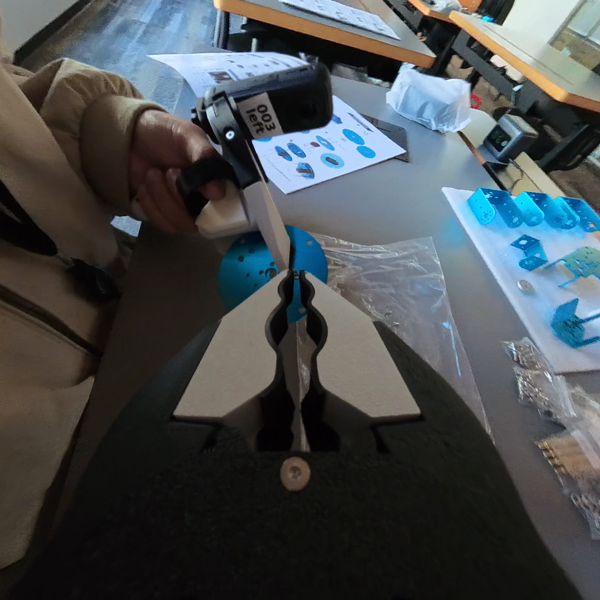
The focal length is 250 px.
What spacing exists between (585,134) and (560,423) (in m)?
1.822

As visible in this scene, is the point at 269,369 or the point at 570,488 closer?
the point at 269,369

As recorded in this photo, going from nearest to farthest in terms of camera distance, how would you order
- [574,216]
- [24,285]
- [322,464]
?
[322,464]
[24,285]
[574,216]

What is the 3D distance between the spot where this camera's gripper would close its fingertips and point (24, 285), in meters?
0.175

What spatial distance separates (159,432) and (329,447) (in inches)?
6.49

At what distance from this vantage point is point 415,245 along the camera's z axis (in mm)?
319

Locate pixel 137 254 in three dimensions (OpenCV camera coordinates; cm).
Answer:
(-15.8, -4.4, 24.4)

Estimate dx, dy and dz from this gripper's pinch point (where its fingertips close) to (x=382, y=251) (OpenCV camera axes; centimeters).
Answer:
(10.4, -4.6, 16.2)

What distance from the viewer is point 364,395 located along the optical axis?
2.70 inches

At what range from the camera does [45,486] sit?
0.146 metres

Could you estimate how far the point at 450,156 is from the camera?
50.4cm

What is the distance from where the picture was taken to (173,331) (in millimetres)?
214

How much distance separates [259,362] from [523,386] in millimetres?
304

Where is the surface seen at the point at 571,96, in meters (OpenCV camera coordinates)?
(1.125, -0.844, 1.045)

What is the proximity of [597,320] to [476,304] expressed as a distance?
0.550 ft

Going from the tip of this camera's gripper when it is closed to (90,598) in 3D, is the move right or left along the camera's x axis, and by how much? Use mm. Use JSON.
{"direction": "left", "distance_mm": 29}

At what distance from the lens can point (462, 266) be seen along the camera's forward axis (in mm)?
337

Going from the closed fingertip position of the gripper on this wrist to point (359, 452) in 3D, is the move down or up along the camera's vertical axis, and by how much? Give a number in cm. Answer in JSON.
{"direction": "down", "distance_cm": 4.9}

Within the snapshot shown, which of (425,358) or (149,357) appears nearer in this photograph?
(149,357)

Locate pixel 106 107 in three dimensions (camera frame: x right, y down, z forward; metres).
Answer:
(-0.154, -0.154, 0.201)

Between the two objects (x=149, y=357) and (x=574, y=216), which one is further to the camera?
(x=574, y=216)

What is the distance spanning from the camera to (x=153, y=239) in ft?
0.843

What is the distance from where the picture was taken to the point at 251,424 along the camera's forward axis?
0.227 feet

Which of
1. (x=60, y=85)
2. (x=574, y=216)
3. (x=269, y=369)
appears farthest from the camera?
(x=574, y=216)

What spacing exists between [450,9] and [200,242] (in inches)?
113.53

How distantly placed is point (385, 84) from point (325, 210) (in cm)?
102.0

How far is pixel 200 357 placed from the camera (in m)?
0.080
